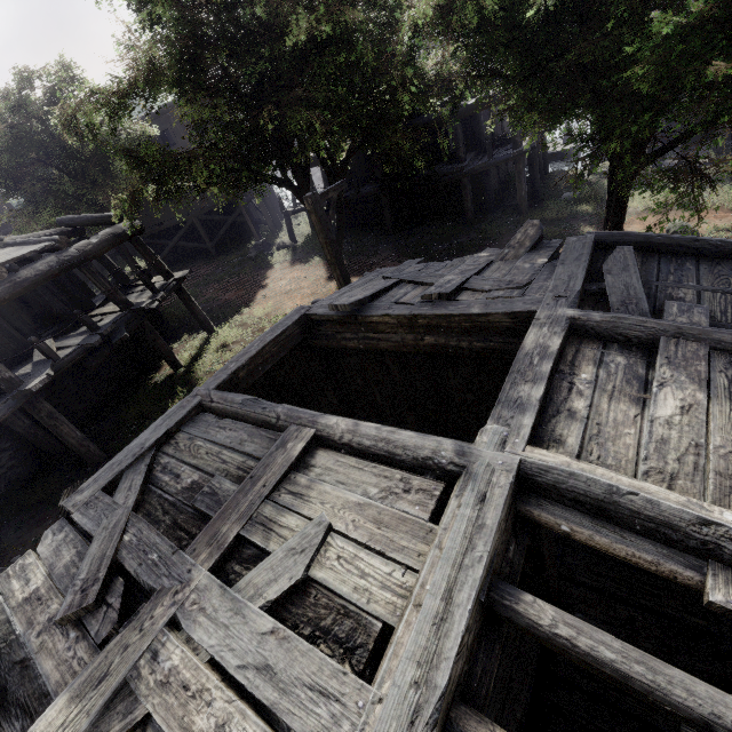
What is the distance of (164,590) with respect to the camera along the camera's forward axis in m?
3.16

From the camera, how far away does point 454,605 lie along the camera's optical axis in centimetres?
238

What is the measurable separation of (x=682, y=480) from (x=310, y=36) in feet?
39.2

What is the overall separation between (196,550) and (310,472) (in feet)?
4.06

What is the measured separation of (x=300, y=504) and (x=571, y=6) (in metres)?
7.75

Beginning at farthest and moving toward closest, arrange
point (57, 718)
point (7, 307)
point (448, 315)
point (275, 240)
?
point (275, 240) → point (7, 307) → point (448, 315) → point (57, 718)

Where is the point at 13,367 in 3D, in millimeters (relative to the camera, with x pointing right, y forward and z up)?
(-10642, 11039, -52)

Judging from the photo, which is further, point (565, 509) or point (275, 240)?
point (275, 240)

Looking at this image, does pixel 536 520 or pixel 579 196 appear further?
pixel 579 196

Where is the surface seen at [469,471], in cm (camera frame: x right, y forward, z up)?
(88, 311, -90)

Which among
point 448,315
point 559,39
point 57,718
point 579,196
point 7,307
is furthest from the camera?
point 579,196

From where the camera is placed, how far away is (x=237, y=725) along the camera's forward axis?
228 cm

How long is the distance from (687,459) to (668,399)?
606 millimetres

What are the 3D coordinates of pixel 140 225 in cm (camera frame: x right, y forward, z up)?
(-836, 1355, 519)

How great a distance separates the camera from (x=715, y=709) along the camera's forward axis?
199 cm

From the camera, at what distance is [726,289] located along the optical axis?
441cm

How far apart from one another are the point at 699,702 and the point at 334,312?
19.4 ft

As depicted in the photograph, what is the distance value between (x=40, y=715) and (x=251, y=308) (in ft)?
50.8

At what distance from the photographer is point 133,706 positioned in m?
2.56

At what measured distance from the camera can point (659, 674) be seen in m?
2.13

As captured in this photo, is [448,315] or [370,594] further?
[448,315]

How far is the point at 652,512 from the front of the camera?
263 centimetres

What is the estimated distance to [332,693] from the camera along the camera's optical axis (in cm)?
222
